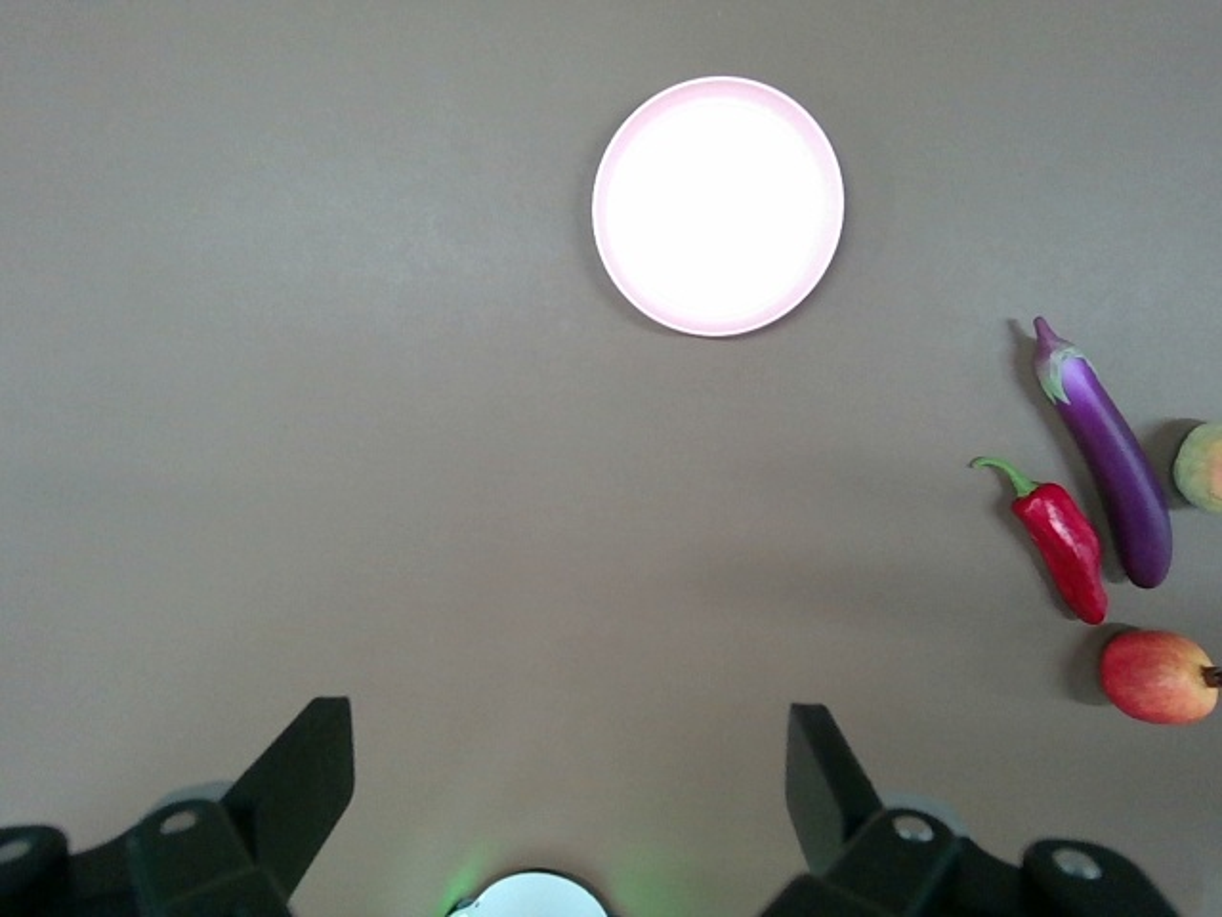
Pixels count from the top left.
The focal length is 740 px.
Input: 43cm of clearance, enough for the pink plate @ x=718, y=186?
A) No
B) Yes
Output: B
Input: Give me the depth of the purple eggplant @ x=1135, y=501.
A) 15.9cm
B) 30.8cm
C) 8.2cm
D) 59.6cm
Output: D
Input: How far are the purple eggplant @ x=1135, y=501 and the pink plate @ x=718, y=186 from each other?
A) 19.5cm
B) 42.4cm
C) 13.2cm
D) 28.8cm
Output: B
